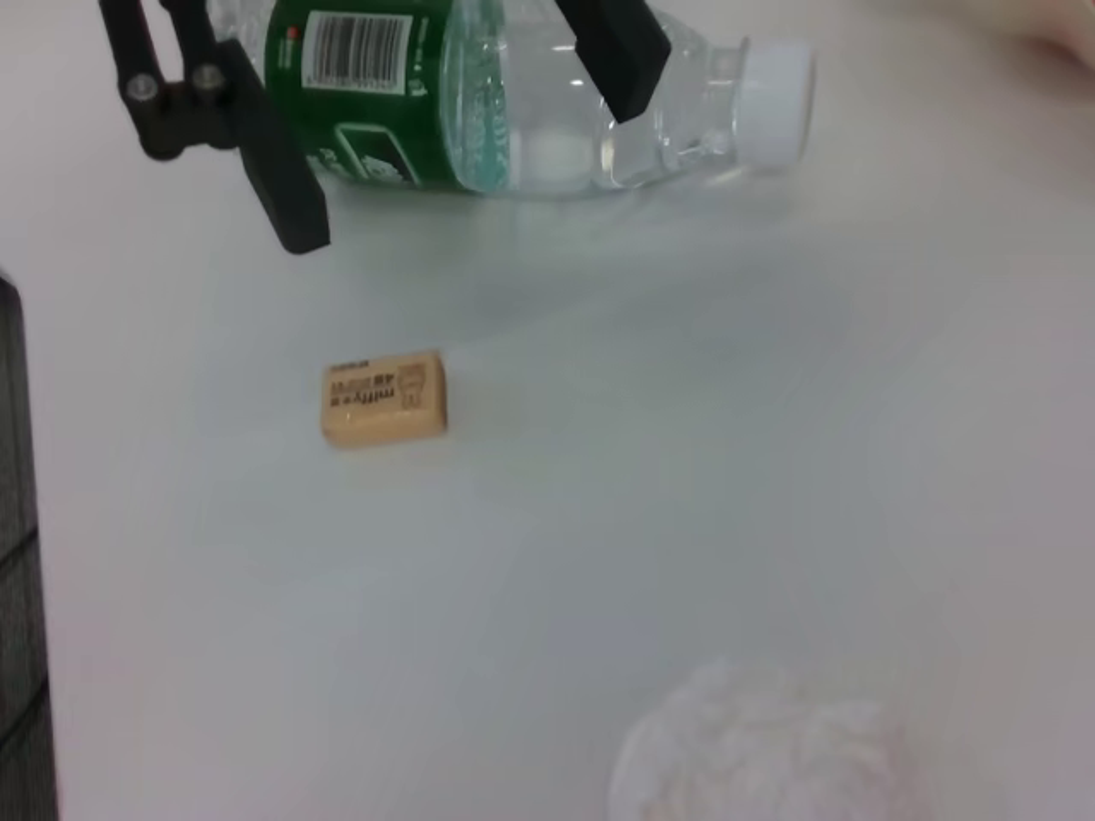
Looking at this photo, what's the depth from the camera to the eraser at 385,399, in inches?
10.9 in
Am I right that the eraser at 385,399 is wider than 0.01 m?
yes
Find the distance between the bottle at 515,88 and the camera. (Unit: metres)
0.287 m
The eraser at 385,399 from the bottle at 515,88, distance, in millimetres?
93 mm
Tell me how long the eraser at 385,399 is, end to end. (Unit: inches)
1.3 in
